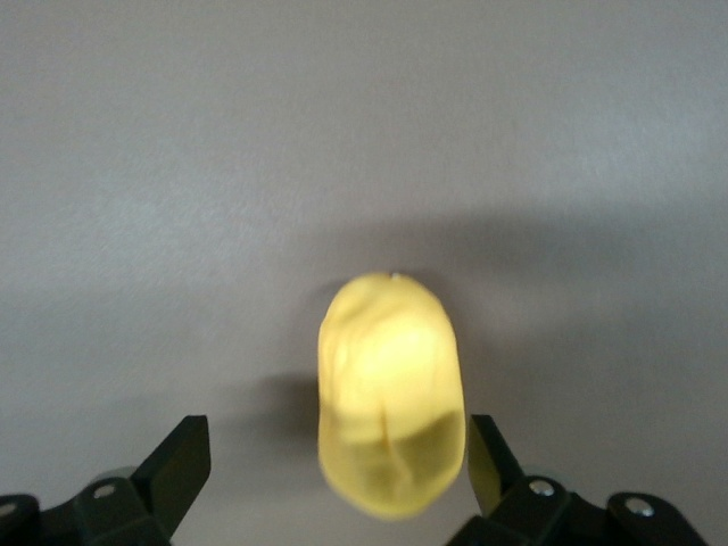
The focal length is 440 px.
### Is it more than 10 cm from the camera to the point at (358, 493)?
yep

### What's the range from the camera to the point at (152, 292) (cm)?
It's about 19.2 cm away.

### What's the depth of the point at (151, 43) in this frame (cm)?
It's about 18.5 cm away.

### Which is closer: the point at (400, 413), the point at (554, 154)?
The point at (400, 413) is in front.

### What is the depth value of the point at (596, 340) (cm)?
Maybe 18.9 cm.

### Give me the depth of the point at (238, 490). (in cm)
About 19.6 cm.

